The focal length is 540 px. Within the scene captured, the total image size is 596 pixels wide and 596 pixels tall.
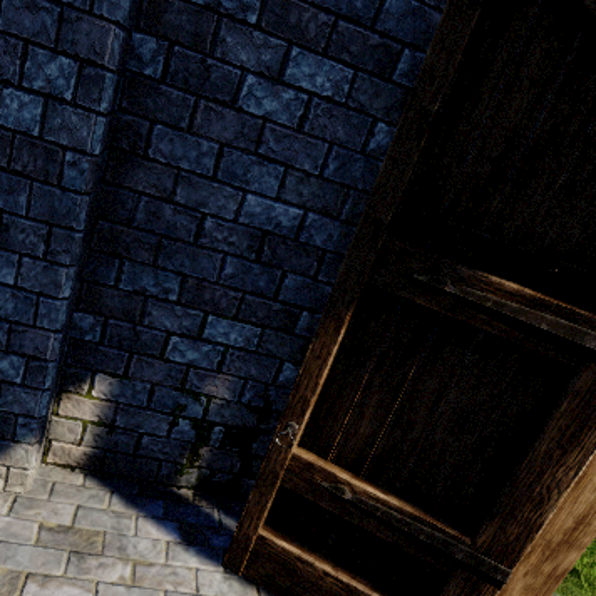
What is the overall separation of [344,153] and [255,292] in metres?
0.92

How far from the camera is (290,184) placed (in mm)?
3094

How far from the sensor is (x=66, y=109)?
2.45m

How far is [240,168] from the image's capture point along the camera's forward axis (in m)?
3.00

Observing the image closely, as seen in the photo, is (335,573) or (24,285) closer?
(24,285)

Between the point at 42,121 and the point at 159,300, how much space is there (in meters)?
1.13

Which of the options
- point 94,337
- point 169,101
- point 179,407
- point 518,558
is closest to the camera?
point 518,558

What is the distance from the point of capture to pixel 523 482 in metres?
2.52

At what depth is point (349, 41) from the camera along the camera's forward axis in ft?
9.61

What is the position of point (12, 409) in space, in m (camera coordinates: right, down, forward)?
(-1.63, 0.64, 2.84)

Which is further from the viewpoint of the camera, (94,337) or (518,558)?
(94,337)

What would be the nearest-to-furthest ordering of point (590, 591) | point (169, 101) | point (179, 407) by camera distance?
point (169, 101) < point (179, 407) < point (590, 591)

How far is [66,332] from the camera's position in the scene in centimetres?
303

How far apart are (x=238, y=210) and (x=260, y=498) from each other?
5.35 ft

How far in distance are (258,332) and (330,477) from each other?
1014mm

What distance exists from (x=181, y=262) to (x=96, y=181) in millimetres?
636

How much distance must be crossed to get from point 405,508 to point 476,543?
359 mm

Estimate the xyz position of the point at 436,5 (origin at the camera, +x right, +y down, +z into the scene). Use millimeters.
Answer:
(670, -1449, 2974)

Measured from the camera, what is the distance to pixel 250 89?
2.89 m

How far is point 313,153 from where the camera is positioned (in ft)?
10.1

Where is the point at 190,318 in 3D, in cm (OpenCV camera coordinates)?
(-67, 14, 322)

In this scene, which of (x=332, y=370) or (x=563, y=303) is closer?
(x=563, y=303)

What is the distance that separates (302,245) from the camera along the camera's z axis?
322 centimetres
